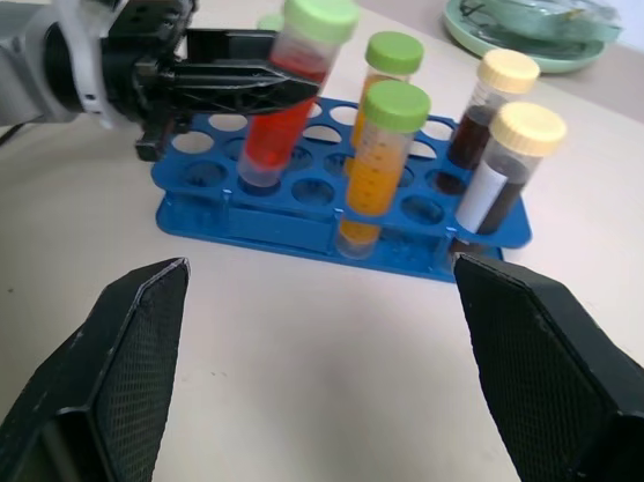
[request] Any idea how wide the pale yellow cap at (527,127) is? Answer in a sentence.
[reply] In reality, the pale yellow cap at (527,127) is 0.032 m wide.
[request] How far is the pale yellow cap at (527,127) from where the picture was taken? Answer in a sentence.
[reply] The pale yellow cap at (527,127) appears at a camera distance of 0.223 m.
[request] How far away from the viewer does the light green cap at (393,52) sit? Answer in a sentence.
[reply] Measured from the camera, the light green cap at (393,52) is 0.268 m away.
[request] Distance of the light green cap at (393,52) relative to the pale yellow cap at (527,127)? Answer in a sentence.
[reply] The distance separating the pale yellow cap at (527,127) and the light green cap at (393,52) is roughly 0.089 m.
